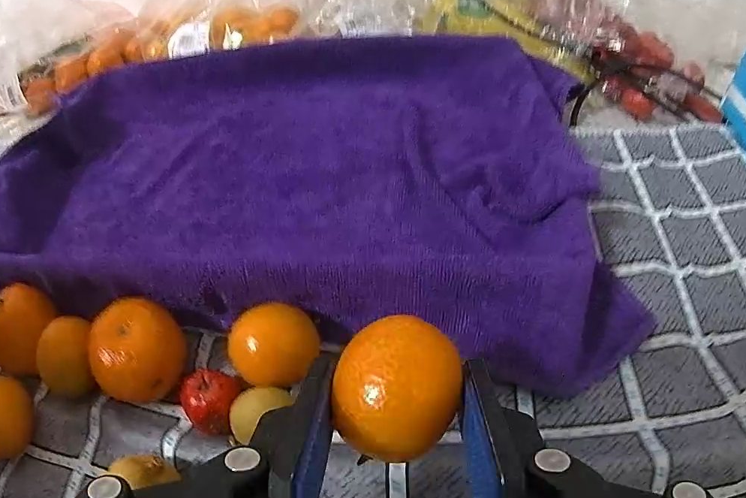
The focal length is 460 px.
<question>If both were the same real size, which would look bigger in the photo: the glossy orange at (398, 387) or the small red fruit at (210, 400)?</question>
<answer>the glossy orange</answer>
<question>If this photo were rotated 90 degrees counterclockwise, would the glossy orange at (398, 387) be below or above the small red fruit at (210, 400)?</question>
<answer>above</answer>
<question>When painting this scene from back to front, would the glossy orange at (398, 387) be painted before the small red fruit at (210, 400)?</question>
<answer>no</answer>
